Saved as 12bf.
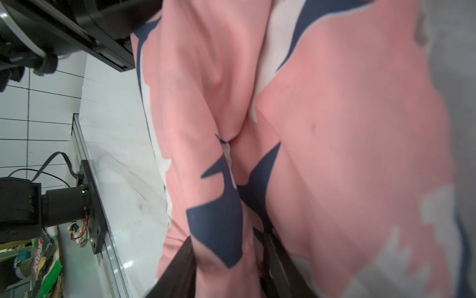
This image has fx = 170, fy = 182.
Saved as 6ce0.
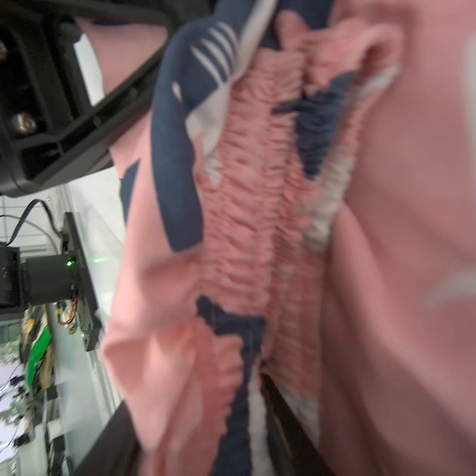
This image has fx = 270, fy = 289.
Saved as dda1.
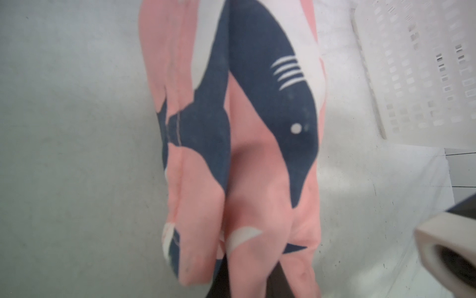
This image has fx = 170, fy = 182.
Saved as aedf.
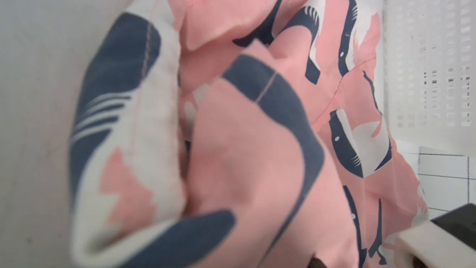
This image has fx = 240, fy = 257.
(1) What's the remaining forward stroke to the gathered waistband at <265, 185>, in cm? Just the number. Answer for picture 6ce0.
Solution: 0.7
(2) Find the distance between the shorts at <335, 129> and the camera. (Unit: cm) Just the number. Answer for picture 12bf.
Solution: 6.2
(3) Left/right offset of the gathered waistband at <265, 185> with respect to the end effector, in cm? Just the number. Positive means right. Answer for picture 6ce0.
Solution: +1.5
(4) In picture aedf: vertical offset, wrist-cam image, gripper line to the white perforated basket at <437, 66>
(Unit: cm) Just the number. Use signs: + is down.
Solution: -1.7
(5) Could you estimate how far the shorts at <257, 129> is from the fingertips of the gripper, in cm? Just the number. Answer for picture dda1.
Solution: 6.4
